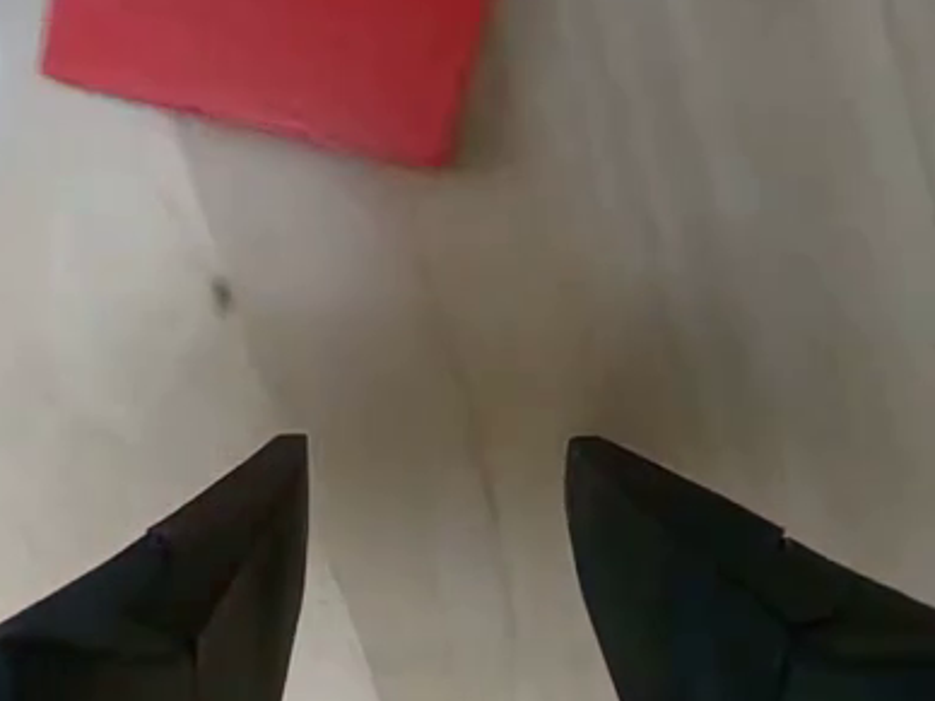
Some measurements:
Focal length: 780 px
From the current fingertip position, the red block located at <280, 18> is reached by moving 2.0 centimetres to the left, 6.0 centimetres up and 0.4 centimetres back.
